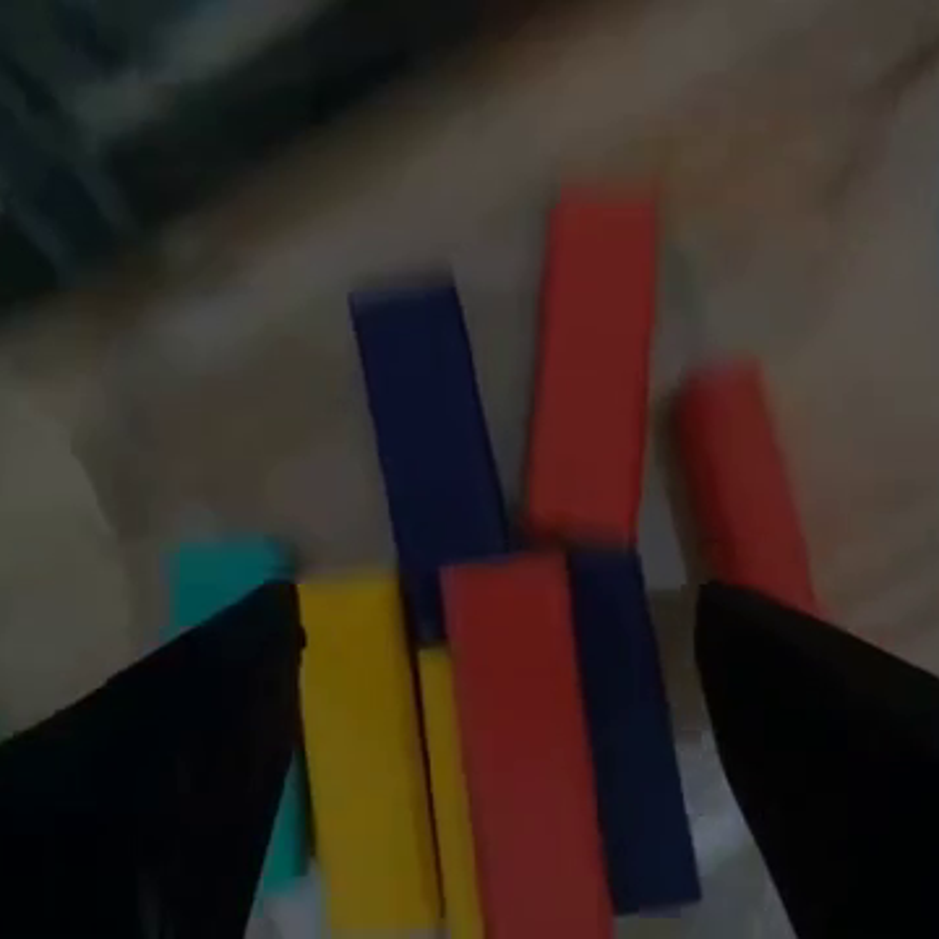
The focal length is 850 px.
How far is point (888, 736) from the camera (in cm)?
6.9
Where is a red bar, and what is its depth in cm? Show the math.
Location: (752, 538)
Endpoints: (692, 505), (789, 483)
Apparent span = √((789 − 692)² + (505 − 483)²) = 99 px
True span ≈ 2.0 cm
Depth = focal length × true span ÷ apparent span = 850 × 2.0 ÷ 99 = 17.2 cm
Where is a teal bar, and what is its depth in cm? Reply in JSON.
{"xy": [217, 569], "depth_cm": 18.4}
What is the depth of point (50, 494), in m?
0.206
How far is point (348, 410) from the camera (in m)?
0.203
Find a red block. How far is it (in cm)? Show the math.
Location: (502, 596)
Endpoints: (466, 759), (587, 743)
Apparent span = √((587 − 466)² + (759 − 743)²) = 122 px
True span ≈ 2.4 cm
Depth = focal length × true span ÷ apparent span = 850 × 2.4 ÷ 122 = 16.7 cm
